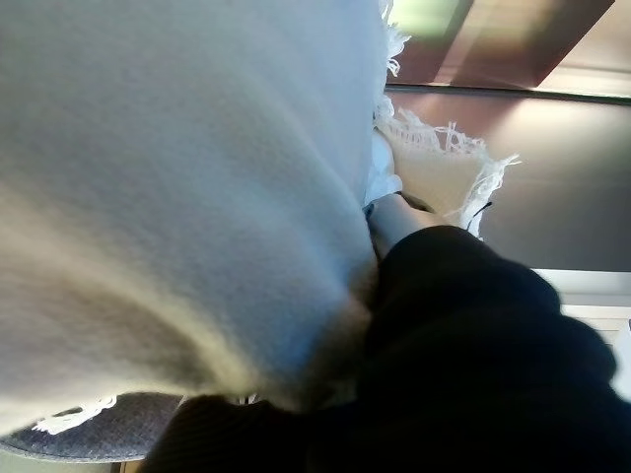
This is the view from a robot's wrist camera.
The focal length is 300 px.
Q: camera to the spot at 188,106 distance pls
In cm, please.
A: About 5.4 cm.
